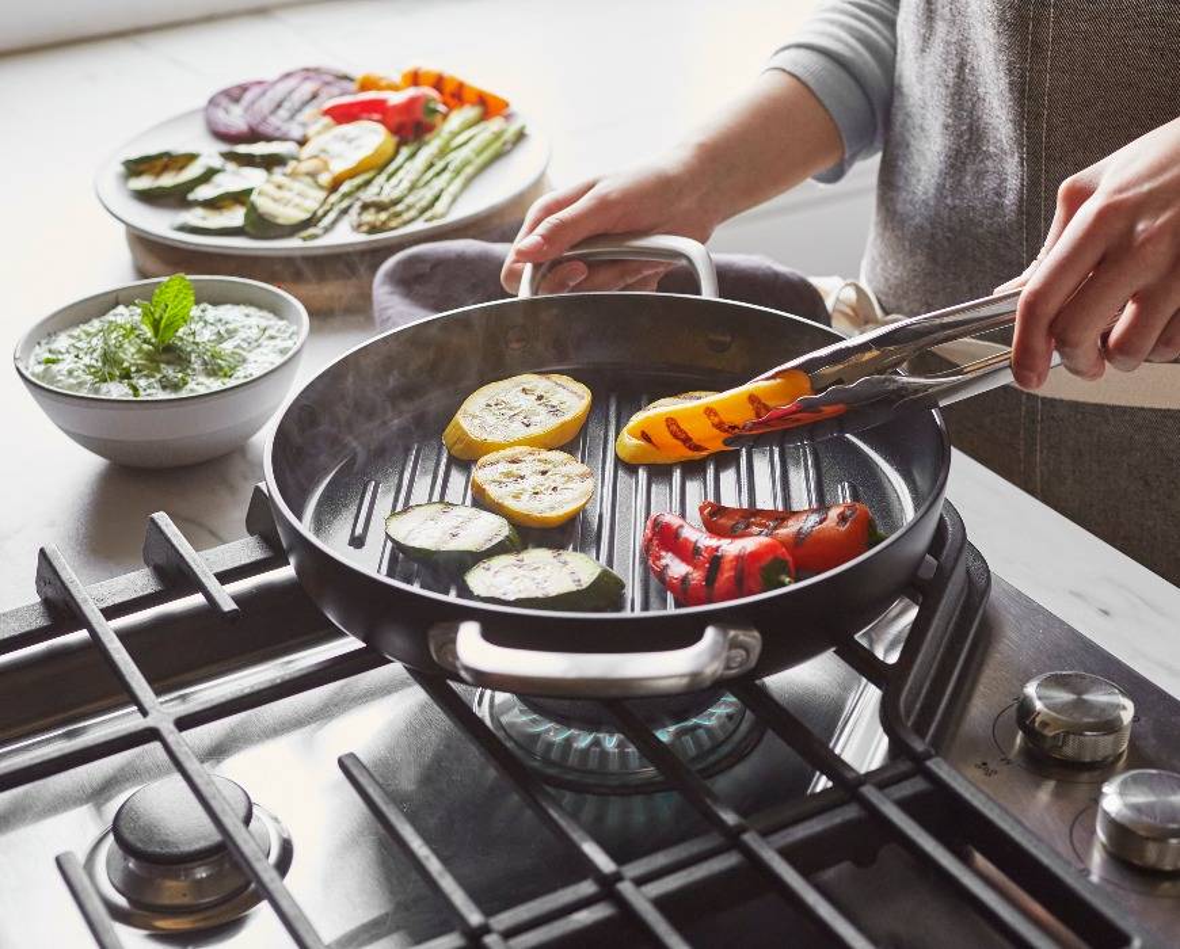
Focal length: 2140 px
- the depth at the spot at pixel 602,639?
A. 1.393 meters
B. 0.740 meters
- B
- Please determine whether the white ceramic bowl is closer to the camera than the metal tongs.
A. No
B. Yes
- A
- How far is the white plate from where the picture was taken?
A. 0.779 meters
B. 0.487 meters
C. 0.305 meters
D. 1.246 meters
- D
